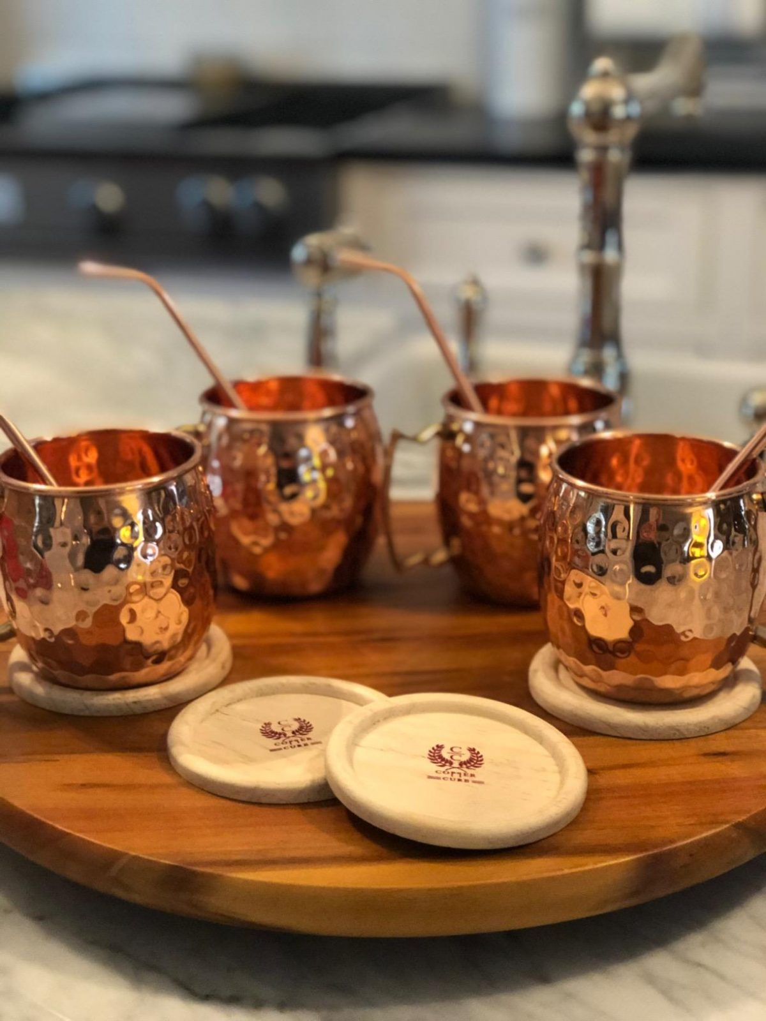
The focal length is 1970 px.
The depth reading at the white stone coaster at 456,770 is 30 in.
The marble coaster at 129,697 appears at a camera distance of 32 in.
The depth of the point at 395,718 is 31 in.
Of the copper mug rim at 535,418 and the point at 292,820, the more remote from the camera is the copper mug rim at 535,418.
